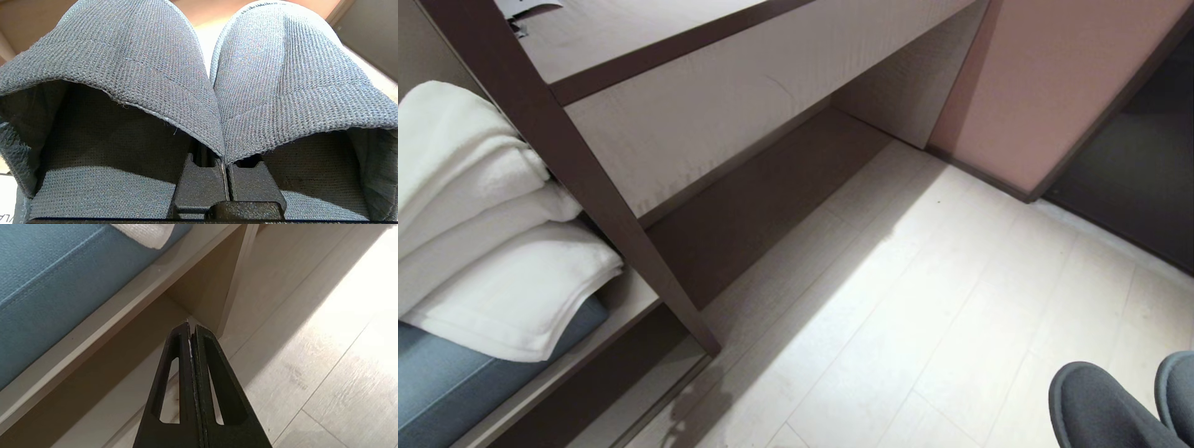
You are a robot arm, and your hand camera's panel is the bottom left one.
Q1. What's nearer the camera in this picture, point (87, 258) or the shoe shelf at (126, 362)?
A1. point (87, 258)

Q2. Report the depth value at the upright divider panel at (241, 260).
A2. roughly 48.5 cm

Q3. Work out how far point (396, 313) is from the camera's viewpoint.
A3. roughly 84.8 cm

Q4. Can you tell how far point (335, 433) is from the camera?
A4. roughly 69.8 cm

